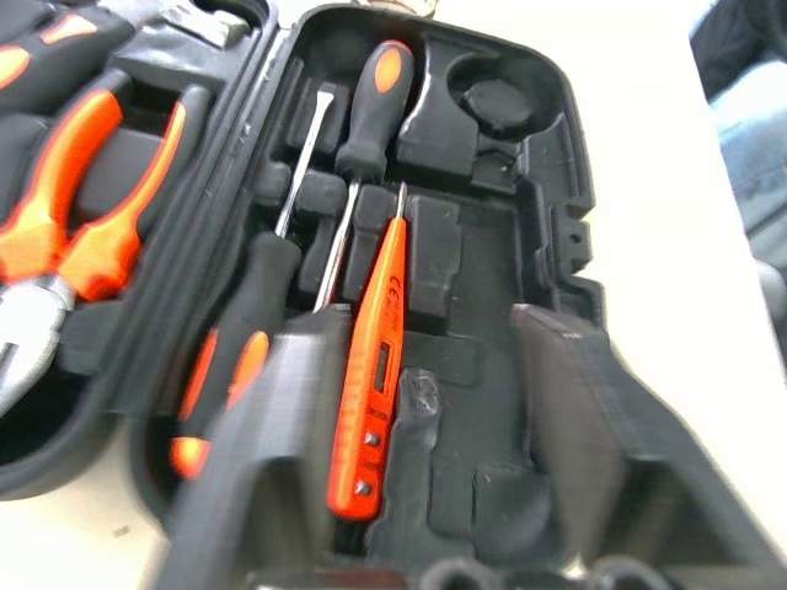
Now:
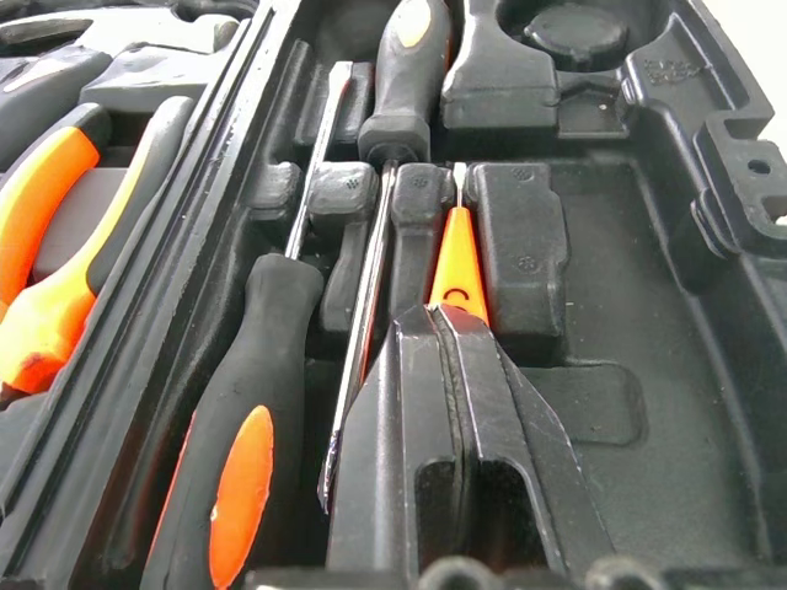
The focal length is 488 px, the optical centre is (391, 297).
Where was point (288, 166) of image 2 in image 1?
[284, 167]
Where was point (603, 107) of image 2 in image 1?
[504, 168]
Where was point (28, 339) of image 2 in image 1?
[94, 263]
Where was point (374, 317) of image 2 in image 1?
[334, 287]
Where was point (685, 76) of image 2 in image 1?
[556, 164]
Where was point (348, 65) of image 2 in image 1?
[332, 88]
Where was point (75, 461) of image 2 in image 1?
[141, 348]
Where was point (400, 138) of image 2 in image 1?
[366, 165]
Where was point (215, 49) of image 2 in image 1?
[227, 46]
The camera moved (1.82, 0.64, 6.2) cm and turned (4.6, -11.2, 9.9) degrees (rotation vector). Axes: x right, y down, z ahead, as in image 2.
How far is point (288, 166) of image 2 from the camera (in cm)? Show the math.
In image 1: (284, 167)
Lens distortion: small
Corrected for the turn = (284, 167) rotated by (-4.6, 11.2, -9.9) degrees = (365, 222)
Parallax in x = 365 - 288 = 77 px
Pixels from centre = 365 - 391 = -26 px
Depth = (focal length × move right - pixels from centre × move ahead) / parallax = (488 × 1.82 - (-26) × 6.2) / 77 = (888.16 - (-161.2)) / 77 = 1049.36 / 77 = 13.6 cm
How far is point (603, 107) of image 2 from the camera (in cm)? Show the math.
In image 1: (504, 168)
Lens distortion: small
Corrected for the turn = (504, 168) rotated by (-4.6, 11.2, -9.9) degrees = (584, 176)
Parallax in y = 176 - 107 = 69 px
Pixels from centre = 176 - 297 = -121 px
Depth = (focal length × move down - pixels from centre × move ahead) / parallax = (488 × 0.64 - (-121) × 6.2) / 69 = (312.32 - (-750.2)) / 69 = 1062.52 / 69 = 15.4 cm
